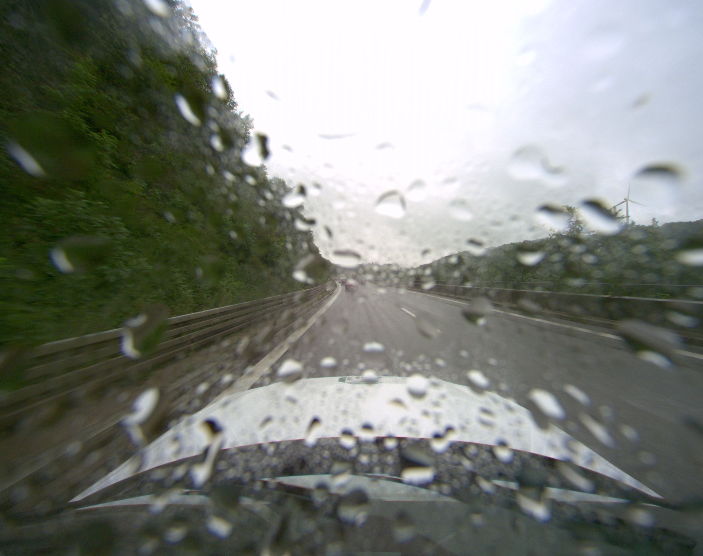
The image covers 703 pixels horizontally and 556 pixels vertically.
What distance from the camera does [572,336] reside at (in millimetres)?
6513

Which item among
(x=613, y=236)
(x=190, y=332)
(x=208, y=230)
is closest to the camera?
(x=190, y=332)

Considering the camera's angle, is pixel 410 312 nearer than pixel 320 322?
No

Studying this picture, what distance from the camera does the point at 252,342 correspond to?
580 cm

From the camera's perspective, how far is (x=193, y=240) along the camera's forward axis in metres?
8.97

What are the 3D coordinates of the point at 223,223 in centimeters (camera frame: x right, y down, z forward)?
(-709, -279, 1407)

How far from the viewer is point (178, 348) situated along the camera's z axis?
4.52 meters

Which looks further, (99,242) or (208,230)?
(208,230)

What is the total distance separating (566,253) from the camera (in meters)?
22.5

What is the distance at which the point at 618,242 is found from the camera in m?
19.2

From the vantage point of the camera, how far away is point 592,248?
18746mm

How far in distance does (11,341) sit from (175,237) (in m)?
5.99

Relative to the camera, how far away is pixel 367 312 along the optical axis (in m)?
11.9

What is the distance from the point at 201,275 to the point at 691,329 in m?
13.7

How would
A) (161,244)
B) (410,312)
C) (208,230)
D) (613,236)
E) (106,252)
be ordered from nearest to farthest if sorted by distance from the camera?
(106,252) → (161,244) → (410,312) → (208,230) → (613,236)

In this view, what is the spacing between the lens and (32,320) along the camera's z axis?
162 inches

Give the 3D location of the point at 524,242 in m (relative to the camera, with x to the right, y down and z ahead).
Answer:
(14.85, -2.98, 23.31)

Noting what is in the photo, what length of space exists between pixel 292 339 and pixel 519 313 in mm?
9150

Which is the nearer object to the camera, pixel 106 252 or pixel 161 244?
pixel 106 252

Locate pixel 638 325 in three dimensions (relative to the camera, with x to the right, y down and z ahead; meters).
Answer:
(7.62, 1.31, 7.10)

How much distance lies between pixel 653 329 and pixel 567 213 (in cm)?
1755

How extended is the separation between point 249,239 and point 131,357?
39.4 feet

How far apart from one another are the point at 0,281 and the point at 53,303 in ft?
3.09
